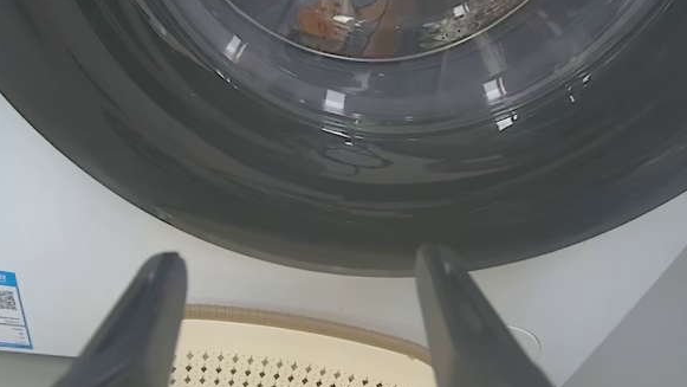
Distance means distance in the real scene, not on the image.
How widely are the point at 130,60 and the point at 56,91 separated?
0.042 m

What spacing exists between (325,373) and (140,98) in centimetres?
28.2

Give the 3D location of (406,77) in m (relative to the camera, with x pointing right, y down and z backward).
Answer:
(0.041, -0.076, -0.378)

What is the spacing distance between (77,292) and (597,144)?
0.384 meters

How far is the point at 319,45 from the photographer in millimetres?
414

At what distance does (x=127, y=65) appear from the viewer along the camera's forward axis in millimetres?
295

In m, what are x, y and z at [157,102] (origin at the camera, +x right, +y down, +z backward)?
(-0.101, -0.050, -0.309)

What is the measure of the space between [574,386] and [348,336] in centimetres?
29.9

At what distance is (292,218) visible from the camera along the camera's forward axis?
0.355 metres

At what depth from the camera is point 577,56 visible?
343mm

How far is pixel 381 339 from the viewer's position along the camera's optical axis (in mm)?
461

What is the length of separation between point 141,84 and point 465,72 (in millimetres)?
199

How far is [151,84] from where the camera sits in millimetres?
305

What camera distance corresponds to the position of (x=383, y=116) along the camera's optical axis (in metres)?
0.364

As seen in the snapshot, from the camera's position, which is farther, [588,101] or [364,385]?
[364,385]

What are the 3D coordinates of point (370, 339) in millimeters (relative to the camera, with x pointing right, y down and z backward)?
(21, 113, -462)

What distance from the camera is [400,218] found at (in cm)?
35.6

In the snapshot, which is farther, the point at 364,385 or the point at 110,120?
the point at 364,385

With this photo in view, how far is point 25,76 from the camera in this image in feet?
0.935

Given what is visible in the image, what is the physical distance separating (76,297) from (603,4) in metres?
0.423
